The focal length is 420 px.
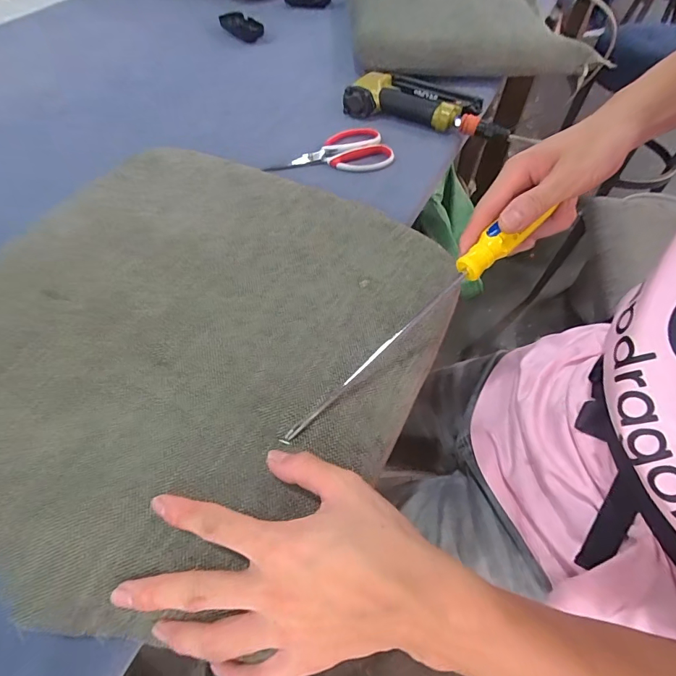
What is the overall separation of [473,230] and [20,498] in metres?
0.40

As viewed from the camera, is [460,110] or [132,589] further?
[460,110]

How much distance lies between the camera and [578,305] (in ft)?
4.01

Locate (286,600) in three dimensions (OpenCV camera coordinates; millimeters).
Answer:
(-30, 150, 242)

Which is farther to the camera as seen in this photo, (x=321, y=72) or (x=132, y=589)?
(x=321, y=72)

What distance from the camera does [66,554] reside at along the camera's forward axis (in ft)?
0.89

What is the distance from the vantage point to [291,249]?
1.389 feet

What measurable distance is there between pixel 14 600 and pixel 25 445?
99 mm

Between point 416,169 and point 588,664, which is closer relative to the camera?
point 588,664

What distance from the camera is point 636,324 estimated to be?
308 mm

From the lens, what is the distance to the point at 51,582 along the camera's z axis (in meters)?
0.27

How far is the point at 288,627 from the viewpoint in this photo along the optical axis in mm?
240

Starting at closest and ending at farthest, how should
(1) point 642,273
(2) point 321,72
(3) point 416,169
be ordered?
1. (3) point 416,169
2. (2) point 321,72
3. (1) point 642,273

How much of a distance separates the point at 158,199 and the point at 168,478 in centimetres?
31.5

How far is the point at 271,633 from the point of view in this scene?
246 millimetres

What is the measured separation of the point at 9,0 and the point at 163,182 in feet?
5.68

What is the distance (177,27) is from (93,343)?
842 mm

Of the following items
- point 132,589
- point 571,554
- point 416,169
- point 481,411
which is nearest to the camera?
point 132,589

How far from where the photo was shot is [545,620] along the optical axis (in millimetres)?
232

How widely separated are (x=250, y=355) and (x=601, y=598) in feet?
1.12

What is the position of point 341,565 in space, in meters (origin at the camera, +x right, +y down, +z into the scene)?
(0.002, 0.129, 0.240)

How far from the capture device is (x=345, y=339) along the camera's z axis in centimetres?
37.3

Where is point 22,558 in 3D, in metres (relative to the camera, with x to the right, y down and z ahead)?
(-0.203, 0.142, 0.272)
